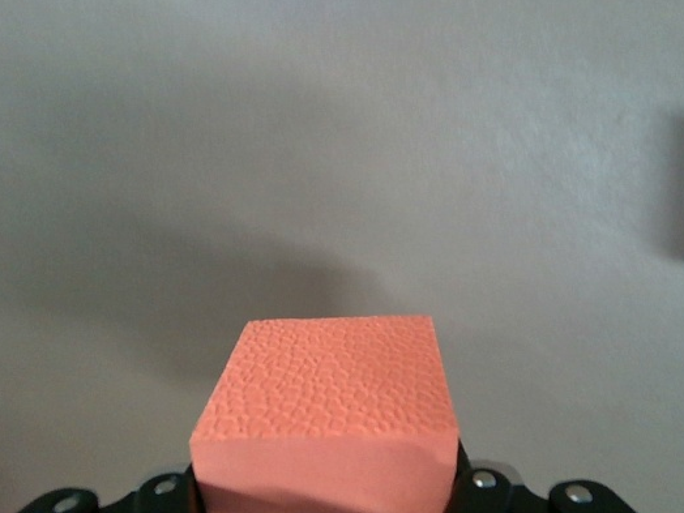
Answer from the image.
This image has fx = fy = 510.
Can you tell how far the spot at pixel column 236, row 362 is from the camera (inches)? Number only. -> 5.4
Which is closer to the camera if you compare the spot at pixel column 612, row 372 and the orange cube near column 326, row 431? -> orange cube near column 326, row 431
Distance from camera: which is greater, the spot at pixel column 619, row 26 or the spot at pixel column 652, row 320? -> spot at pixel column 652, row 320
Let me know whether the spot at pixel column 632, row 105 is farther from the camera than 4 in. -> yes
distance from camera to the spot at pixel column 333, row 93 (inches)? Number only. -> 8.0
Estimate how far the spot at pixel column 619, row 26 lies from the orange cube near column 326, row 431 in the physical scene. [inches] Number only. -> 7.4
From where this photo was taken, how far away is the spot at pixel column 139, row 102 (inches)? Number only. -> 8.3
